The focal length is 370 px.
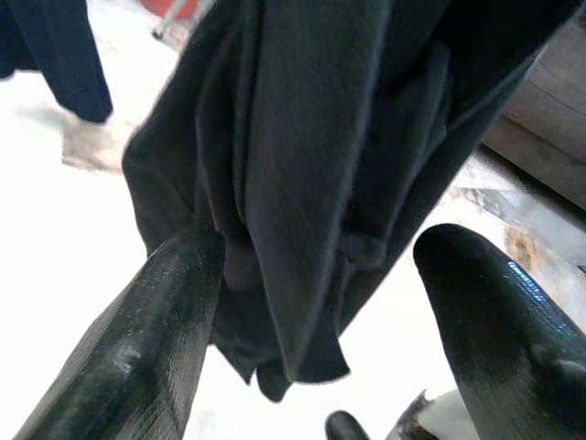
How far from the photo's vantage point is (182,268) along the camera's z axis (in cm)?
7.3

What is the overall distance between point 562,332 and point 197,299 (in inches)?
2.47

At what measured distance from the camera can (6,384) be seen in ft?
1.99

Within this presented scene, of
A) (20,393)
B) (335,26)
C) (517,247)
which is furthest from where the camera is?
(517,247)

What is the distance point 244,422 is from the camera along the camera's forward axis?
67.7 centimetres

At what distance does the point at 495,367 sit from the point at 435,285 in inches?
1.08

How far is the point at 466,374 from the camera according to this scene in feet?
0.25

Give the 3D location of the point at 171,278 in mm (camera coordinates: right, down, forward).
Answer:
(-23, 11, 69)

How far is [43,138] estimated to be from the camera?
0.88 m

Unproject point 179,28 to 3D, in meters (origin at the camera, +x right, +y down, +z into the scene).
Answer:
(-0.410, -0.651, 1.273)

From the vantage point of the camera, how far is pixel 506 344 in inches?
2.47

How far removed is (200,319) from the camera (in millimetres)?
74

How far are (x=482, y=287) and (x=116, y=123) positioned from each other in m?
1.06

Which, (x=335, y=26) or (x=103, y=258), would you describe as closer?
(x=335, y=26)

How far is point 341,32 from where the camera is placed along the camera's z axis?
67mm

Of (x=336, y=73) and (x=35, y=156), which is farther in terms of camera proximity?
(x=35, y=156)

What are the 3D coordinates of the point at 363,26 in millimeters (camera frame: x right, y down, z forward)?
(12, -34, 65)

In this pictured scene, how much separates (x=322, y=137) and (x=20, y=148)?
102.5cm

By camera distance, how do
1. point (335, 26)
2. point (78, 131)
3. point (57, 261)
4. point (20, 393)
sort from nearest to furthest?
point (335, 26)
point (20, 393)
point (57, 261)
point (78, 131)

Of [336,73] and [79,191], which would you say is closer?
[336,73]

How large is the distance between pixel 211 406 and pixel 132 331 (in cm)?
72.4

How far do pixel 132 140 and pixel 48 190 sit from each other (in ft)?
2.69

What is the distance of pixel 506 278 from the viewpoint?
0.07 meters
